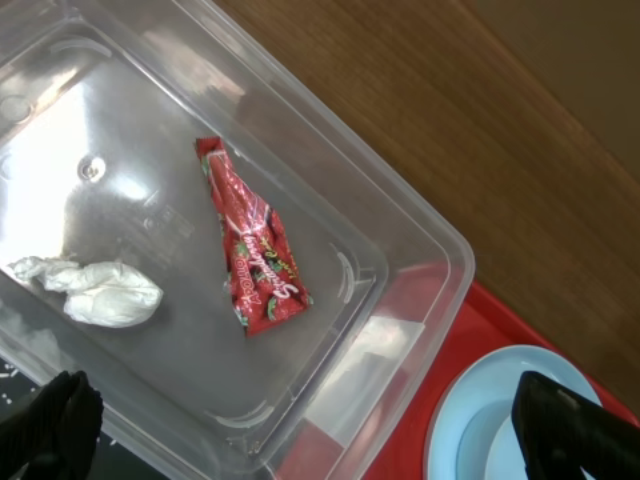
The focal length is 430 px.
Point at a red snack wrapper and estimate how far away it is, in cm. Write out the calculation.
Position in the image: (270, 294)
Opposite edges: (208, 138), (279, 322)
Apparent span = sqrt((279 - 208)**2 + (322 - 138)**2) = 197 px
True span ~ 13.5 cm
Distance from the camera = focal length * true span / apparent span = 430 * 13.5 / 197 = 29.5 cm
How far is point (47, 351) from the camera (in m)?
0.24
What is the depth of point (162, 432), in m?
0.27
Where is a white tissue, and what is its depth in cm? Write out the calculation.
Position in the image: (112, 295)
Opposite edges: (83, 321), (86, 265)
Apparent span = sqrt((86 - 83)**2 + (321 - 265)**2) = 56 px
True span ~ 3.2 cm
Distance from the camera = focal length * true span / apparent span = 430 * 3.2 / 56 = 24.6 cm
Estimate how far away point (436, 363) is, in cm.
34.3
